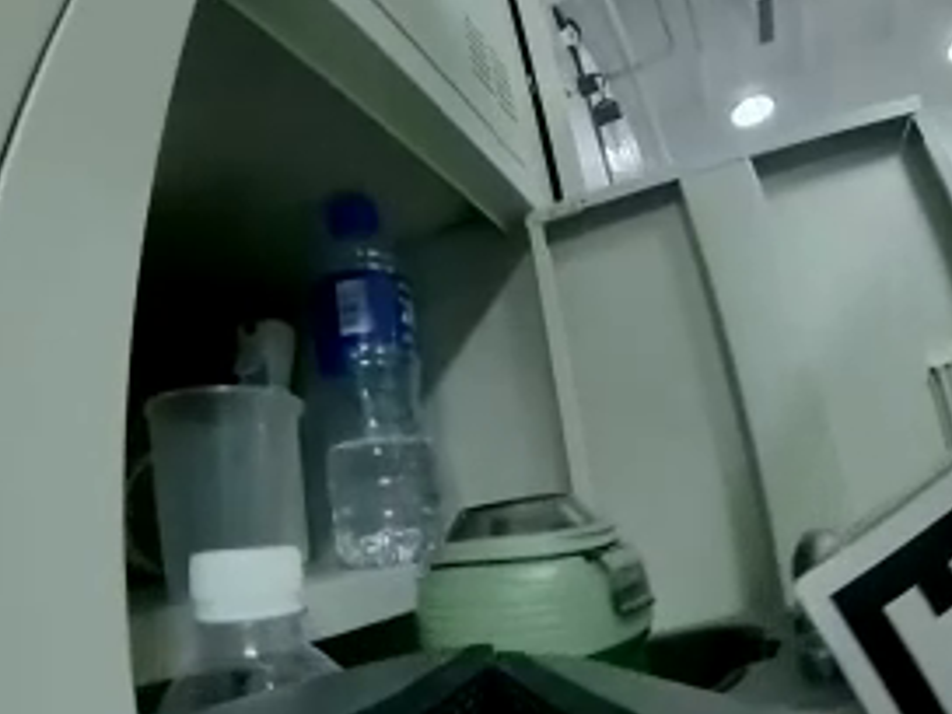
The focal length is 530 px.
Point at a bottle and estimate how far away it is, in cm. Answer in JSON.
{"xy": [383, 495], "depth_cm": 26.9}
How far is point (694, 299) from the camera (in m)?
0.294
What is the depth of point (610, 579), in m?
0.163
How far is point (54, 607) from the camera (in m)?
0.062
